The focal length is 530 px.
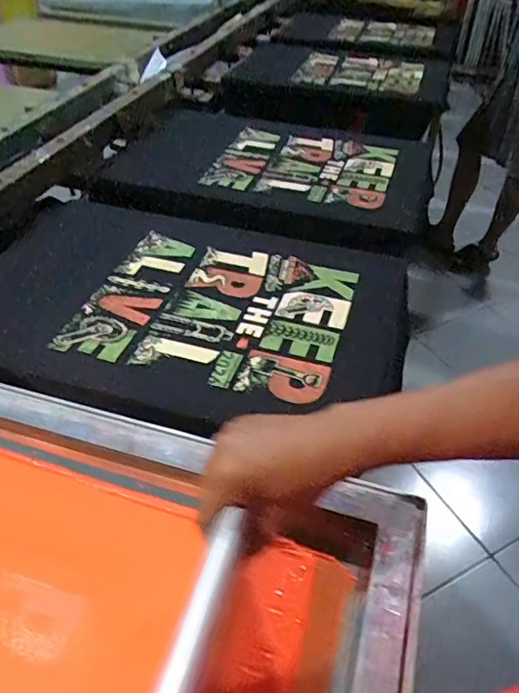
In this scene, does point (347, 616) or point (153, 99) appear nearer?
point (347, 616)

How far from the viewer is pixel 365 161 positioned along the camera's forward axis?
109.6 cm

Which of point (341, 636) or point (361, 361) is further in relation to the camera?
point (361, 361)

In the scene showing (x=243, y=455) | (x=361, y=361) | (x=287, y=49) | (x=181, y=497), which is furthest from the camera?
(x=287, y=49)

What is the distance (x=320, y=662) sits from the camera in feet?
1.35

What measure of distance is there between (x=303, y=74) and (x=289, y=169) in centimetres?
57.2

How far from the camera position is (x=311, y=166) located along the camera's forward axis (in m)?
1.07

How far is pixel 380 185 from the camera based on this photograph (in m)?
1.02

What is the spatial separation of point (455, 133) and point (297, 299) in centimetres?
197.0

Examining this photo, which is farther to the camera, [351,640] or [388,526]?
[388,526]

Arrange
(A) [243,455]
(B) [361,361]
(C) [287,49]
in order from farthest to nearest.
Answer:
(C) [287,49]
(B) [361,361]
(A) [243,455]

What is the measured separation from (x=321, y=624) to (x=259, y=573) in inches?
2.55

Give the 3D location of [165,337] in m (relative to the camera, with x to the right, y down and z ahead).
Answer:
(-0.121, -0.011, 0.681)

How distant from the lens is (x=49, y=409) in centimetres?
56.4

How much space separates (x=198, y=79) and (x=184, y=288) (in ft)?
3.27

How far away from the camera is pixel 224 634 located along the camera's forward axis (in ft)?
1.38

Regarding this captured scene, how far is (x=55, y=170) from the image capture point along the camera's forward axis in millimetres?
1012

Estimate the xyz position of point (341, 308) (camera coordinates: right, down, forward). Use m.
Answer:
(0.114, -0.053, 0.737)

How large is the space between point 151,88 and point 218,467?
1160mm

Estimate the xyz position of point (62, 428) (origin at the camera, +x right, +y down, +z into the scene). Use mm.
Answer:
(-205, 85, 551)

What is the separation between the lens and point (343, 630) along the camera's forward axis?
1.397 ft

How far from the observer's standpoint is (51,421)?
1.825ft

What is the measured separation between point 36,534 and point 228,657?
206mm
